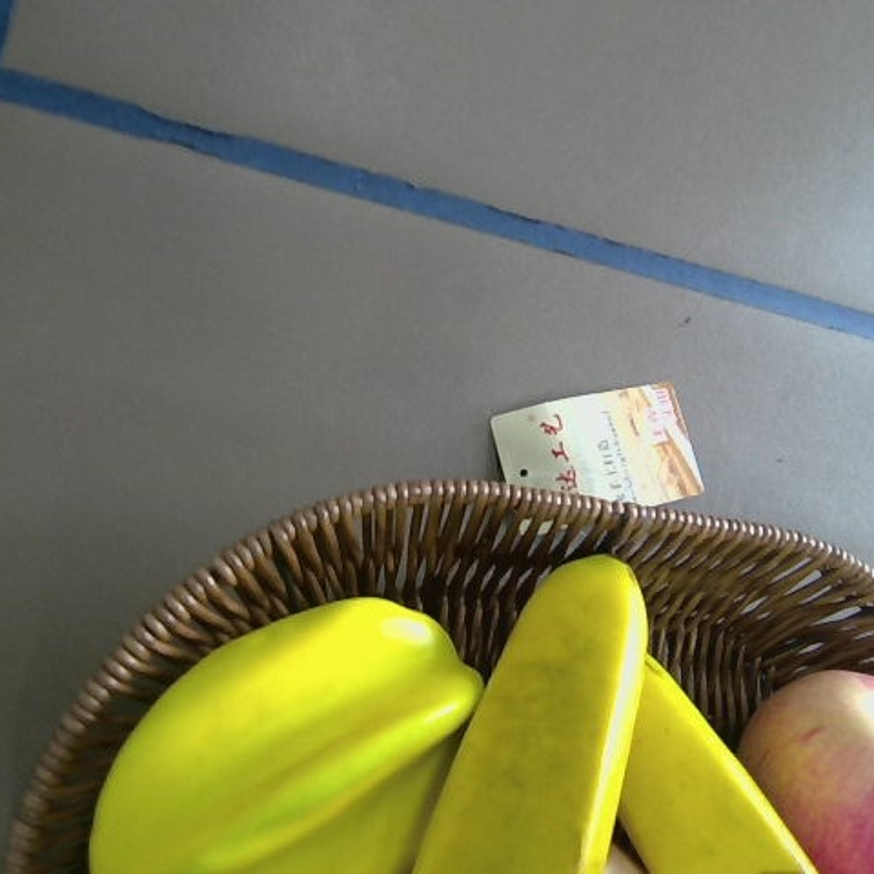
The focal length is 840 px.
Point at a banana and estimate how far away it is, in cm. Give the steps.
Location: (696, 814)
Opposite edges: (631, 837), (735, 761)
Size in pixels = sqrt((735 - 631)**2 + (837 - 761)**2) = 129 px
Real size ~ 3.0 cm
Distance from the camera = focal length * real size / size in pixels = 840 * 3.0 / 129 = 19.5 cm
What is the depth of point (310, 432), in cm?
26.6
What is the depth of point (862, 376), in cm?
33.0
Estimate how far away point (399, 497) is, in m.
0.227
